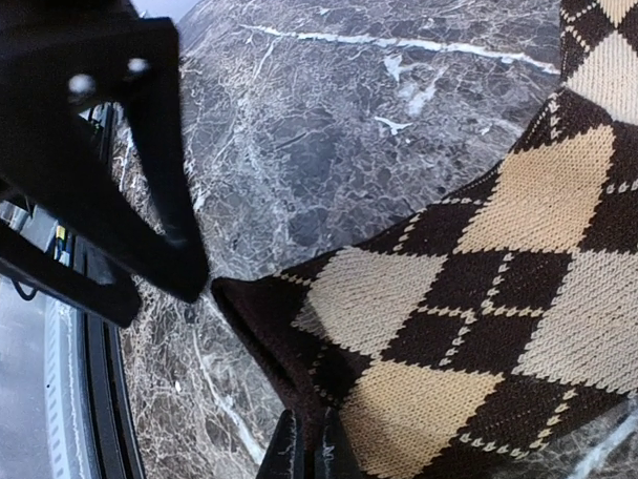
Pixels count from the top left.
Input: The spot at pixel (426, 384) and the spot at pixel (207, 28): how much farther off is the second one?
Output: Approximately 24.9 cm.
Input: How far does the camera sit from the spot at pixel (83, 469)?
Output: Approximately 15.0 cm.
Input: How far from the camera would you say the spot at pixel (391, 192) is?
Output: Approximately 11.9 cm.
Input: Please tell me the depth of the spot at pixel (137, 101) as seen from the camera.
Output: Approximately 8.7 cm.
